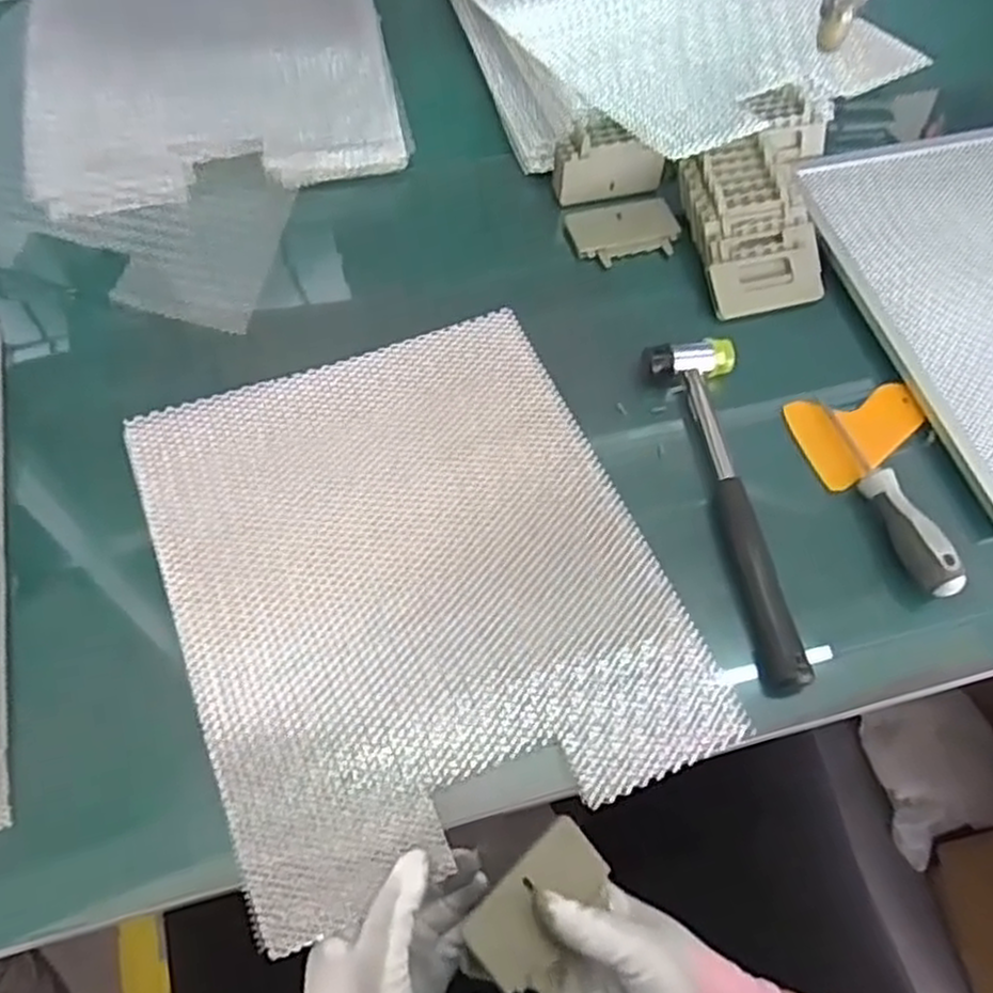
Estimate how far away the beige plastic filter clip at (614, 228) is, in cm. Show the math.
Edge pixels: (571, 243), (677, 221)
True span ≈ 8.5 cm
Span in pixels = √((677 − 571)² + (243 − 221)²) = 108 px
Focal length ≈ 810 px
Depth = focal length × true span / span in pixels = 810 × 8.5 / 108 = 63.8 cm
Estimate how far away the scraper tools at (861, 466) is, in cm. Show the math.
Edge pixels: (819, 400), (934, 596)
True span ≈ 14.9 cm
Span in pixels = √((934 − 819)² + (596 − 400)²) = 227 px
Depth = focal length × true span / span in pixels = 810 × 14.9 / 227 = 53.2 cm
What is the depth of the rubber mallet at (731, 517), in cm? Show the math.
Edge pixels: (686, 343), (771, 696)
True span ≈ 23.3 cm
Span in pixels = √((771 − 686)² + (696 − 343)²) = 363 px
Depth = focal length × true span / span in pixels = 810 × 23.3 / 363 = 52.0 cm
